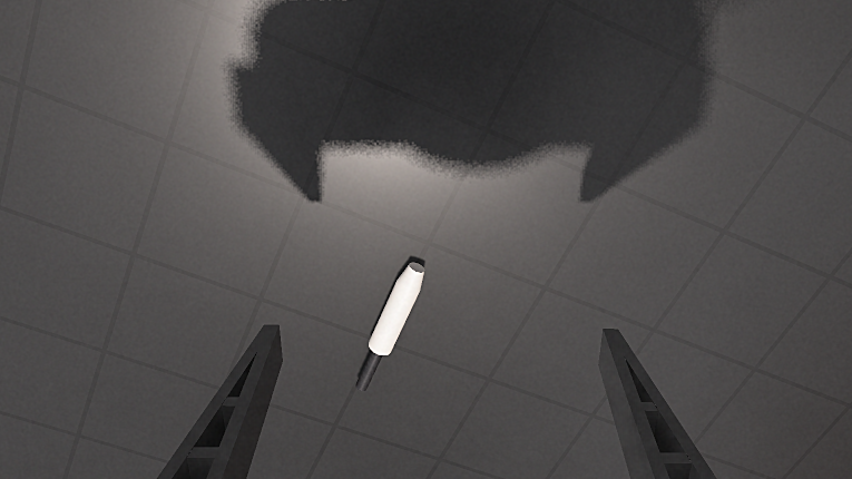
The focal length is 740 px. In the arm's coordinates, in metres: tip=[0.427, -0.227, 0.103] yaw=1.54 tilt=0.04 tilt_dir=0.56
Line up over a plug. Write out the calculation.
Plug: at (392, 320)
Where the gripper would land: (438, 220)
Offset right in the picture ≈ -0.013 m
Offset up in the picture ≈ -0.030 m
Picture right, in the arm's axes = (cos(yaw), sin(yaw)) = (cos(1.54), sin(1.54)) = (0.031, 1.000)
Picture up, in the arm's axes = (-sin(yaw), cos(yaw)) = (-1.000, 0.031)
Move = offset right * picture right + offset up * picture up = -0.013 * (0.031, 1.000) + (-0.030) * (-1.000, 0.031) = (0.030, -0.014) m
New position = tip + move = (0.427, -0.227) + (0.030, -0.014) = (0.457, -0.241) m
Length of the move = sqrt(0.030^2 + (-0.014)^2) = 0.033 m
Lined up before the move (within 0.02 m)? 0.033 >= 0.02, so no
